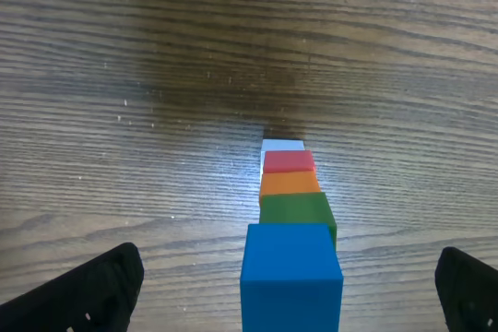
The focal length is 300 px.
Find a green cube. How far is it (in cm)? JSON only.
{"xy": [293, 207], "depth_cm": 11.9}
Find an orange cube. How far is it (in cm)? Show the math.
Position in the image: (295, 183)
Edges: (261, 188), (316, 178)
Apparent span = sqrt((316 - 261)**2 + (188 - 178)**2) = 56 px
Physical span ~ 2.5 cm
Depth = focal length * physical span / apparent span = 300 * 2.5 / 56 = 13.4 cm
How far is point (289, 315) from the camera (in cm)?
9.1
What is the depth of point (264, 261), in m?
0.094
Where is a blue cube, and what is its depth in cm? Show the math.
Position in the image: (291, 279)
Edges: (241, 278), (342, 278)
Apparent span = 342 - 241 = 101 px
Physical span ~ 3.0 cm
Depth = focal length * physical span / apparent span = 300 * 3.0 / 101 = 8.9 cm
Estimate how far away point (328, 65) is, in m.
0.181
